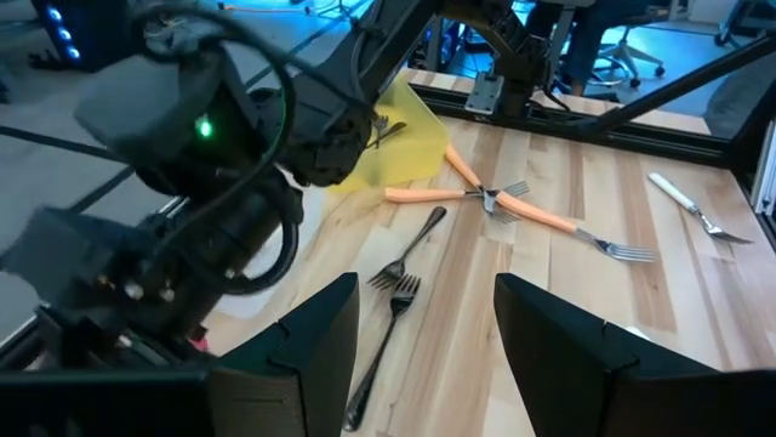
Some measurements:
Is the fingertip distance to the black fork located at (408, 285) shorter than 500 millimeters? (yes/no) yes
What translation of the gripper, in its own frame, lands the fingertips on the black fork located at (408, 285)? 6 millimeters to the right, then 158 millimeters down, then 287 millimeters forward
